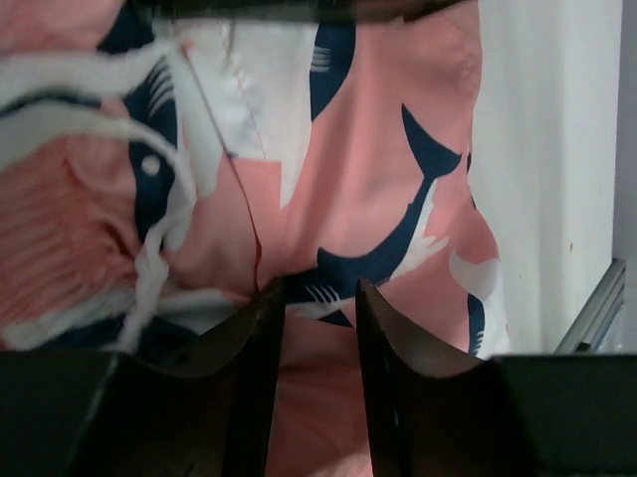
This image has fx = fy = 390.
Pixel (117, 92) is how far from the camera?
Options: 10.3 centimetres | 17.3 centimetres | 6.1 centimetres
10.3 centimetres
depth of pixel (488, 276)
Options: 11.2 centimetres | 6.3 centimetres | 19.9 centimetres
19.9 centimetres
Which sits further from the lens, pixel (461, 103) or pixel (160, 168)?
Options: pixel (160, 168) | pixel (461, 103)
pixel (461, 103)
